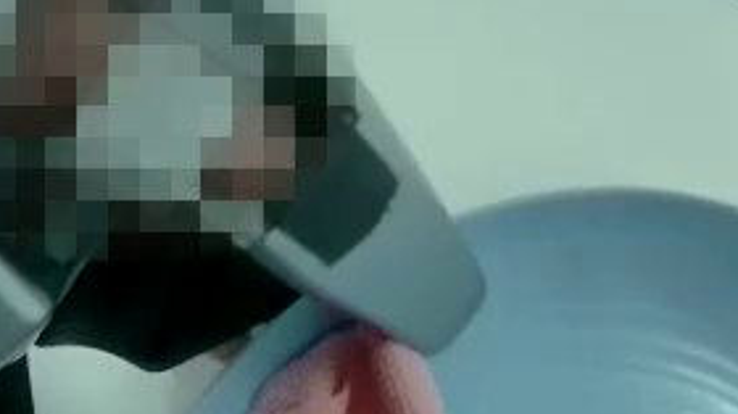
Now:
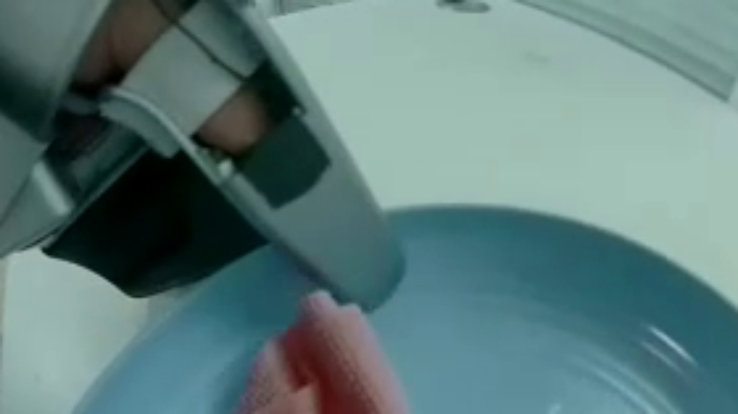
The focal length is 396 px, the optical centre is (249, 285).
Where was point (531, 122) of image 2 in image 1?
[577, 52]
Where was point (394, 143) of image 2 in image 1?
[430, 100]
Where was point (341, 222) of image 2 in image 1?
[411, 259]
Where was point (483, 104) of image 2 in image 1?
[519, 36]
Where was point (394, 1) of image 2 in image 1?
out of view
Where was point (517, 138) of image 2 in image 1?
[568, 74]
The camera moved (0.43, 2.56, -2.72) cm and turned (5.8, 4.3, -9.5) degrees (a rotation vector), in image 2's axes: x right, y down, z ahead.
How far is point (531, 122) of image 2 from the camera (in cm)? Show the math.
In image 1: (577, 52)
Lens distortion: too large to triangulate
Depth by eye ≈ 22.3 cm
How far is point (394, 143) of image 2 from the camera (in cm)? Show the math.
In image 1: (430, 100)
Lens distortion: too large to triangulate
Depth by eye ≈ 22.8 cm
